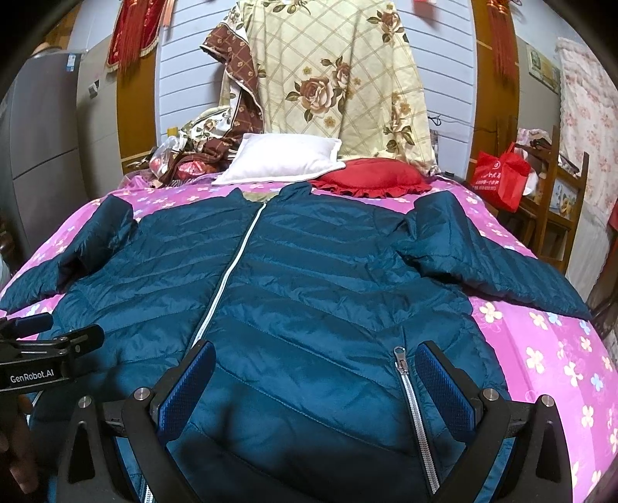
Would you say pixel <126, 334> is behind pixel <468, 305>, depth-wise, from the camera's view? Write 1 for yes and 0 for no.
0
How far from the camera would you say pixel <392, 431> is? A rough figure will do. Reply in plain English.
It's roughly 128 mm from the lens.
What is the depth value of pixel <496, 226>? A rough figure will do. Reply in plain English.
Estimated at 534 mm.
Does the camera see pixel <432, 283> from a shorter distance than pixel <238, 362>? Write 1 for yes and 0 for no.
0
What's the camera depth reading for pixel <338, 396>? A rough figure will do. Reply in plain English.
148 mm or so.
how far apart pixel <126, 334> and pixel <468, 305>
A rough figure will do. Reply in plain English.
Just about 363 mm.
Pixel <338, 396> is how far from pixel <392, 431>? A rough figure will do. Reply in plain English.
Estimated: 47 mm.
